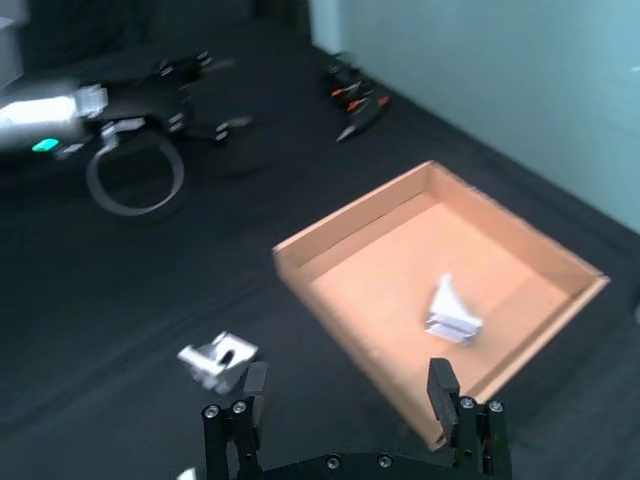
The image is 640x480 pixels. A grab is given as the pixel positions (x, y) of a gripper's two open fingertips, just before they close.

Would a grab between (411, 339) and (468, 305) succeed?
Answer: Yes

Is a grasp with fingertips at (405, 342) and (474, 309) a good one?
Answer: Yes

